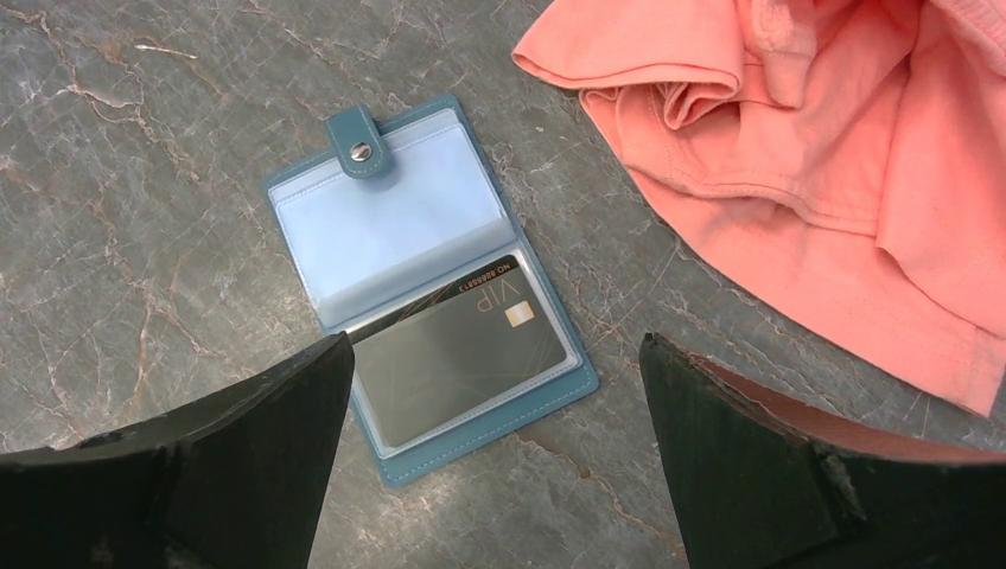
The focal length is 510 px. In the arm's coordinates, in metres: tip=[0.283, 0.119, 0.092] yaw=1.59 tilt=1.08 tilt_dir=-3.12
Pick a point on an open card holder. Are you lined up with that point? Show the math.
Open card holder: pixel (393, 227)
Spot straight below the gripper: (498, 357)
Error right in the picture: about -0.048 m
Error up in the picture: about 0.058 m
Picture right, in the arm's axes = (cos(yaw), sin(yaw)) = (cos(1.59), sin(1.59)) = (-0.019, 1.000)
Picture up, in the arm's axes = (-sin(yaw), cos(yaw)) = (-1.000, -0.019)
Move = error right * picture right + error up * picture up = -0.048 * (-0.019, 1.000) + 0.058 * (-1.000, -0.019) = (-0.057, -0.049) m
Goal = tip + move = (0.283, 0.119) + (-0.057, -0.049) = (0.226, 0.070) m
Length of the move = sqrt((-0.057)^2 + (-0.049)^2) = 0.075 m
Lined up (within 0.02 m)? 0.075 >= 0.02, so no
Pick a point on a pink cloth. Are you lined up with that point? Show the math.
Pink cloth: pixel (831, 178)
Spot straight below the gripper: (498, 357)
Error right in the picture: about 0.153 m
Error up in the picture: about 0.081 m
Picture right, in the arm's axes = (cos(yaw), sin(yaw)) = (cos(1.59), sin(1.59)) = (-0.019, 1.000)
Picture up, in the arm's axes = (-sin(yaw), cos(yaw)) = (-1.000, -0.019)
Move = error right * picture right + error up * picture up = 0.153 * (-0.019, 1.000) + 0.081 * (-1.000, -0.019) = (-0.084, 0.151) m
Goal = tip + move = (0.283, 0.119) + (-0.084, 0.151) = (0.199, 0.270) m
Length of the move = sqrt((-0.084)^2 + 0.151^2) = 0.173 m
Lined up (within 0.02 m)? 0.173 >= 0.02, so no
